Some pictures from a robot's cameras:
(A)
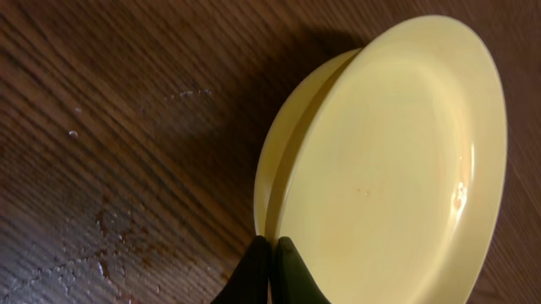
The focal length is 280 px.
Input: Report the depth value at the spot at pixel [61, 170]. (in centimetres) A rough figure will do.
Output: Roughly 14 cm.
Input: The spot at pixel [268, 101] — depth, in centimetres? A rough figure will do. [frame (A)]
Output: Roughly 17 cm.
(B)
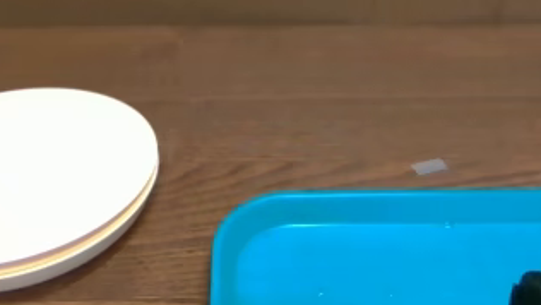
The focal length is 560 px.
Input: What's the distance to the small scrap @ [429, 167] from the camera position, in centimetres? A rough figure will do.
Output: Roughly 41 cm.
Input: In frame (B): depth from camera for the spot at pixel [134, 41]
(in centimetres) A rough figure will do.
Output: Roughly 57 cm.
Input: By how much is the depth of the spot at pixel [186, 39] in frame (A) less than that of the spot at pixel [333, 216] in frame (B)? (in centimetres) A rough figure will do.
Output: 20 cm.
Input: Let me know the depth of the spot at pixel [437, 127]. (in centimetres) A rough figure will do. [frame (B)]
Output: Roughly 45 cm.
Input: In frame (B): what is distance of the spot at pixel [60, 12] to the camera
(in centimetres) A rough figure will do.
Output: Roughly 61 cm.
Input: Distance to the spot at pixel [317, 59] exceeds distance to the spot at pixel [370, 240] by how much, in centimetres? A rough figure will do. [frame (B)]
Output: Roughly 20 cm.
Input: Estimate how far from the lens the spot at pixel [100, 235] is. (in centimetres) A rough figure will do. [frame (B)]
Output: Roughly 31 cm.
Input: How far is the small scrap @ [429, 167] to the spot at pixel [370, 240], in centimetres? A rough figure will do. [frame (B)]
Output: Roughly 10 cm.
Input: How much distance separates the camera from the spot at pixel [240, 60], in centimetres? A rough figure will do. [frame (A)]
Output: Roughly 16 cm.
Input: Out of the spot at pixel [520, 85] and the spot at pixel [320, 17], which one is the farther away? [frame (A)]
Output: The spot at pixel [520, 85].
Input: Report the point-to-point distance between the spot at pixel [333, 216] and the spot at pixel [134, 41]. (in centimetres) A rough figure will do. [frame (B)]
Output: Roughly 32 cm.
